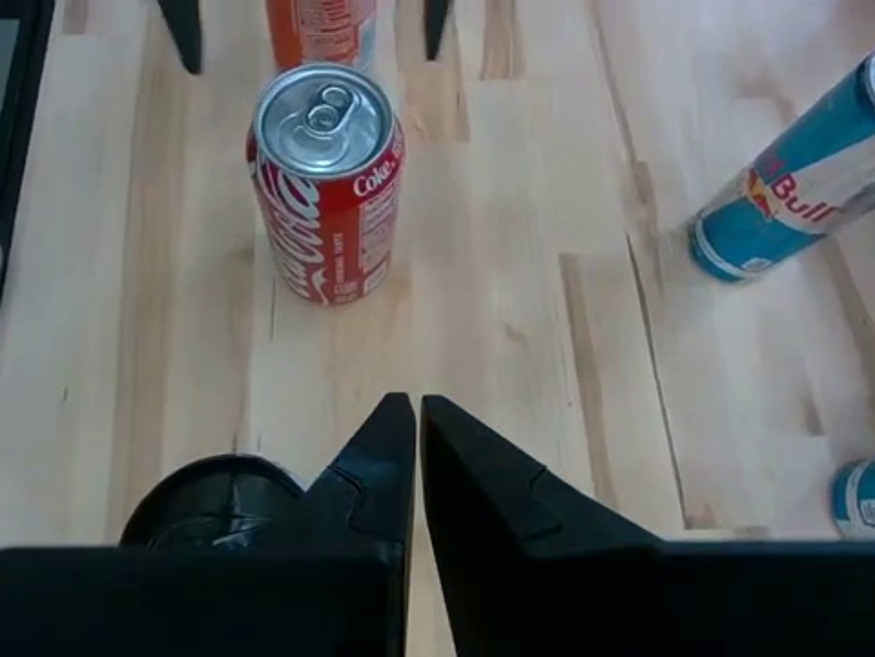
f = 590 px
Planning a pinch grasp on the red Coca-Cola can at 325,143: how wide is it? Measure in m. Just the number.
Answer:
0.058
